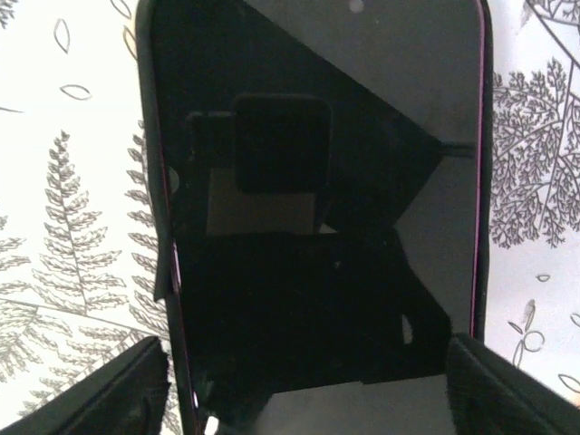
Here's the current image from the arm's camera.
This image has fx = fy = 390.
**how far apart the point at (x=402, y=173) and the point at (x=132, y=352)
[centimetres] Answer in a sentence.**
The distance is about 7.4cm.

**I need to know: is the point at (x=402, y=173) over 5cm from the camera?**
yes

**Tell me how far into the scene the point at (x=29, y=406) sits, measured from the camera. [centimetres] Answer in a sentence.**
I'd estimate 10.1cm.

**What's the camera depth reading for the point at (x=25, y=49)? [centimetres] Tell me briefly.**
Depth: 8.7cm.

**Where along the depth axis is the point at (x=453, y=268), counting from the camera? [centimetres] Tell me briefly.**
Looks like 10.4cm.

**Could you tell me how far apart the point at (x=25, y=49) and the point at (x=29, y=406) really are? [centimetres] Tell me briefly.**
approx 8.8cm

**From where this photo was taken, how far away is the point at (x=21, y=178)? [centimetres] Tell me briefly.**
About 9.2cm.

**How far does the camera sit from the point at (x=409, y=69)? [centimetres] Tell me briefly.**
9.4cm or so.

